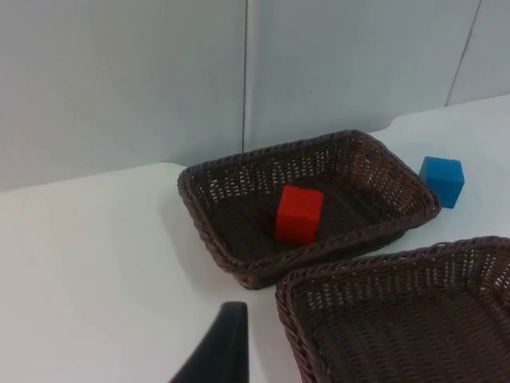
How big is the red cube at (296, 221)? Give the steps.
Physical size ~ 6.8 cm
Edges: (293, 243), (303, 188)
Size in pixels = sqrt((303 - 293)**2 + (243 - 188)**2) = 56 px
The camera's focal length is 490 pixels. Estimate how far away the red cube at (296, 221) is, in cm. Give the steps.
Depth = focal length * physical size / size in pixels = 490 * 6.8 / 56 = 59.5 cm
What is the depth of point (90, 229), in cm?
62.0
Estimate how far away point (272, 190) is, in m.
0.669
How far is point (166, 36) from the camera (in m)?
0.608
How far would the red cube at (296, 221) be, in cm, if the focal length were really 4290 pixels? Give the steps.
Depth = focal length * physical size / size in pixels = 4290 * 6.8 / 56 = 520.9 cm
